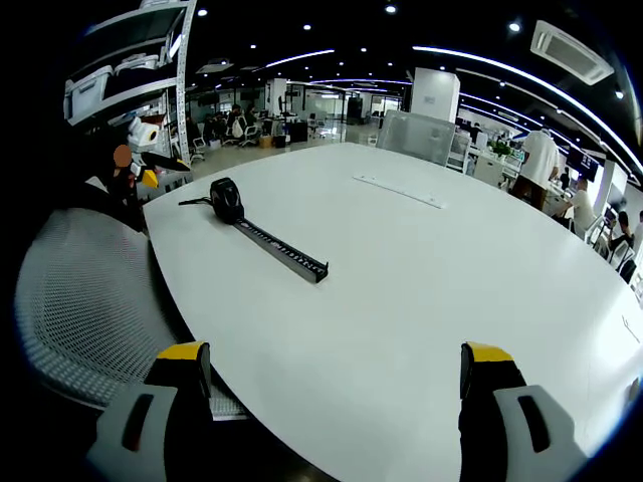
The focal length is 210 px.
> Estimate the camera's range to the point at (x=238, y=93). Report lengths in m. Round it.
About 5.10 m
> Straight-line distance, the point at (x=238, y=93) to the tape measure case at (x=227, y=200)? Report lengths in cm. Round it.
About 731 cm
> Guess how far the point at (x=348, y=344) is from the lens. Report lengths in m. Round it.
About 0.22 m
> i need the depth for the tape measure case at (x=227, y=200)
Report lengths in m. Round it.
About 0.38 m
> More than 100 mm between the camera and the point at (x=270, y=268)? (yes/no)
Yes
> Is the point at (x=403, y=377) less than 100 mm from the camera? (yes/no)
No
